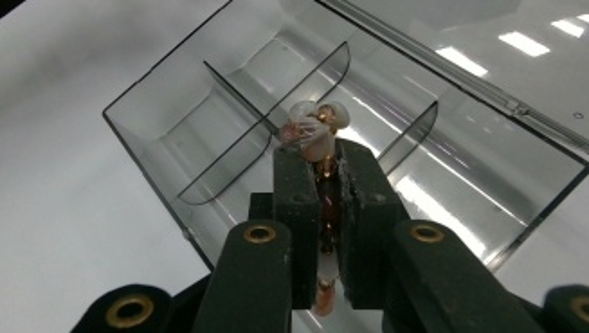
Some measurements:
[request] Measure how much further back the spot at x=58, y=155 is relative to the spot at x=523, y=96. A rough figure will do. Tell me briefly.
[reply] 8cm farther.
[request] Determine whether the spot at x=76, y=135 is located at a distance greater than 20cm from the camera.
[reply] Yes.
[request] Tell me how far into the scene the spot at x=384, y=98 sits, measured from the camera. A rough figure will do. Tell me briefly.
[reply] Around 21cm.
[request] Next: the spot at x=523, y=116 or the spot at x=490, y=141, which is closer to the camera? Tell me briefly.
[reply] The spot at x=523, y=116 is the nearer one.
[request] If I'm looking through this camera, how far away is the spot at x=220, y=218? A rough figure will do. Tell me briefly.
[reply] 21cm.
